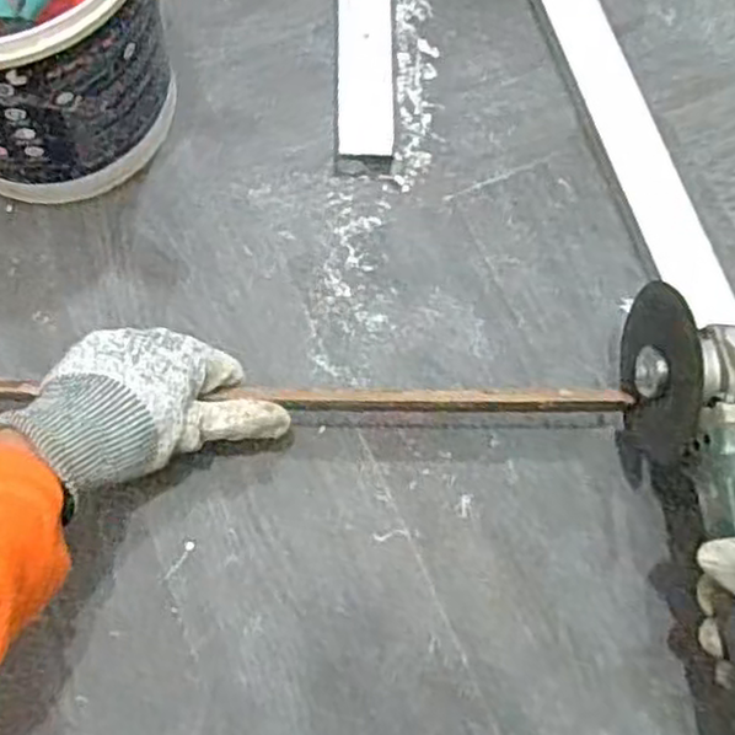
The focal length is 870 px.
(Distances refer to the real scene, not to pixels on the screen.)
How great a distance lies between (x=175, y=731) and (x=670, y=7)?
0.621 meters

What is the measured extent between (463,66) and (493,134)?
0.061m

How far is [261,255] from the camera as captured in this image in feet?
1.975

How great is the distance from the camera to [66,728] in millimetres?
518

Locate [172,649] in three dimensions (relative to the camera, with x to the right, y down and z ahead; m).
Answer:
(-0.122, 0.173, 0.535)

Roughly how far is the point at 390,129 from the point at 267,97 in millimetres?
93

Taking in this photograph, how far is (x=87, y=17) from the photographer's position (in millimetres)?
430

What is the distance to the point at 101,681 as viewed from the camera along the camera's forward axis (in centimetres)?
52.6

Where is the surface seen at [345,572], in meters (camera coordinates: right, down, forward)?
(-0.016, 0.128, 0.563)

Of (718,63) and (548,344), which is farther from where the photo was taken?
(718,63)

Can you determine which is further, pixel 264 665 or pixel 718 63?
pixel 718 63

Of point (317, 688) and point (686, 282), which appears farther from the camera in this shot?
point (686, 282)

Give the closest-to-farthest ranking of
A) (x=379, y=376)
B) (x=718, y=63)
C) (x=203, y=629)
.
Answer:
1. (x=203, y=629)
2. (x=379, y=376)
3. (x=718, y=63)

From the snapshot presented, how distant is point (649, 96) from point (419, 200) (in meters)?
0.191

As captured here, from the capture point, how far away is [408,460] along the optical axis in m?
0.583

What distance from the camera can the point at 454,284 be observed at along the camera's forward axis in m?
0.615

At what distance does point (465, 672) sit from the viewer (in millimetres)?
558

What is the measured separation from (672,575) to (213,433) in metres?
0.299

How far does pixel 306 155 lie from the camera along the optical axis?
2.030 feet

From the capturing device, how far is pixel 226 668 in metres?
0.537

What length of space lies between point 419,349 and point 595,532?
15.7cm

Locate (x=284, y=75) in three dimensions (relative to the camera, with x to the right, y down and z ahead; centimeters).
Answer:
(-6.2, -21.7, 62.8)

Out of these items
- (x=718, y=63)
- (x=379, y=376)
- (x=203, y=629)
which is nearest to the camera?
(x=203, y=629)
